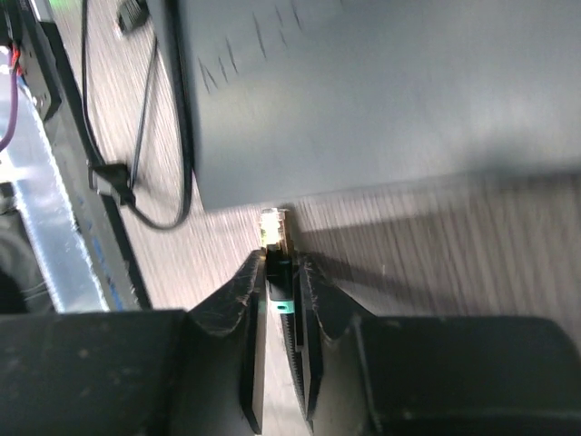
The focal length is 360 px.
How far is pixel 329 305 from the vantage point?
0.288 feet

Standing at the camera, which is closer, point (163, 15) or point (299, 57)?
point (299, 57)

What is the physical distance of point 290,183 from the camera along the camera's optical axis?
108 millimetres

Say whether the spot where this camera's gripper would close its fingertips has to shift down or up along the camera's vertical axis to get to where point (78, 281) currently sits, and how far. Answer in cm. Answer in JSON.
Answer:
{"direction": "down", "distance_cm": 7.1}

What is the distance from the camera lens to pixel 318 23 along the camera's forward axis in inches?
3.43

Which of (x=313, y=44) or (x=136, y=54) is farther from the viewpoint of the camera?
(x=136, y=54)

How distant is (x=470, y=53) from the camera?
0.213 feet

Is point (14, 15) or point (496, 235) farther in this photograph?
point (14, 15)

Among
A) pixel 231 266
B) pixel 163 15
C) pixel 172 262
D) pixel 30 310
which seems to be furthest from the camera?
pixel 30 310

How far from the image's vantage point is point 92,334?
0.033 m

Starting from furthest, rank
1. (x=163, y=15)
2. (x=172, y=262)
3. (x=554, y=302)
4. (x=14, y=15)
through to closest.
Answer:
(x=14, y=15) → (x=172, y=262) → (x=163, y=15) → (x=554, y=302)

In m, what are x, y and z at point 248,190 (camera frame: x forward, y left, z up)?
(0.124, 0.015, 0.010)

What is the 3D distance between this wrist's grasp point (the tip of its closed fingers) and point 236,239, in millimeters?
46

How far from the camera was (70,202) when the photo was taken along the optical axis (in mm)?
403

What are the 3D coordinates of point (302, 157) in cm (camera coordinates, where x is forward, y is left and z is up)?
(10.2, -0.3, 1.7)

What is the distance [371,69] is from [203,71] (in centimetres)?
6.9

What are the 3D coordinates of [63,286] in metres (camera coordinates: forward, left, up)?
(0.601, 0.391, -0.118)

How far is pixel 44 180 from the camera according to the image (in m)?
0.478

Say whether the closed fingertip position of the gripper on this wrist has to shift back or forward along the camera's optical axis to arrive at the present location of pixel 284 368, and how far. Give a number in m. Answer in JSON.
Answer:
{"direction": "forward", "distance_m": 0.038}

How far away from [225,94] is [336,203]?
0.178ft

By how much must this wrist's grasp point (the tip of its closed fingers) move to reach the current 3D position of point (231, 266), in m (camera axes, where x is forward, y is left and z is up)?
(0.048, 0.030, -0.009)

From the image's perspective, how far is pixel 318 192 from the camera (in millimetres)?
101

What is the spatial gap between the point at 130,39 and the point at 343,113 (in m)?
0.181

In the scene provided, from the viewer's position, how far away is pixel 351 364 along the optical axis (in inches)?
1.62

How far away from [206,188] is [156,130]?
9.8cm

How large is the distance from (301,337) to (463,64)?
4.51 inches

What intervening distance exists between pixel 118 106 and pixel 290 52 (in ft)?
0.650
